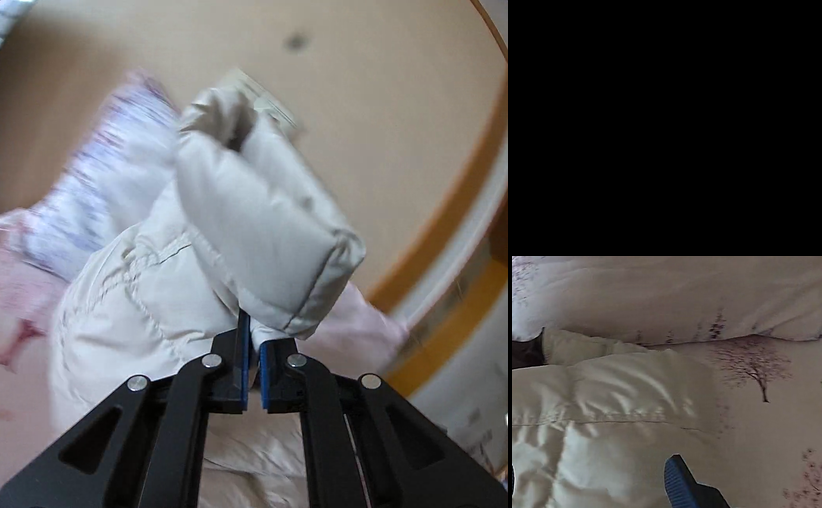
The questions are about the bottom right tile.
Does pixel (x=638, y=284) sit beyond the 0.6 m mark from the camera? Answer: No
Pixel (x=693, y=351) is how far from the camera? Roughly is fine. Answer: 0.39 m
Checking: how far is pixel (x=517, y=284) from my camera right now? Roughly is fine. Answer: 0.32 m
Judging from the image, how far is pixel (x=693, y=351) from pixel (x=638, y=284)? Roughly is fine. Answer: 0.12 m
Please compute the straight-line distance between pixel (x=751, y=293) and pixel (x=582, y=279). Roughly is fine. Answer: 0.20 m
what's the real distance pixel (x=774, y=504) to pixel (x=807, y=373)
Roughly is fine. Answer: 0.20 m
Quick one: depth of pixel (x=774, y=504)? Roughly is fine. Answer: 0.25 m
